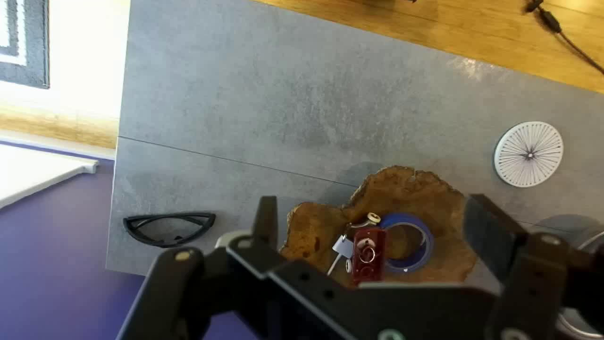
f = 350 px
Edge to edge, the white disc spans 107 millimetres.
The straight-line distance between the white disc at [528, 154] and the blue tape roll at [424, 254] is 221 millimetres.
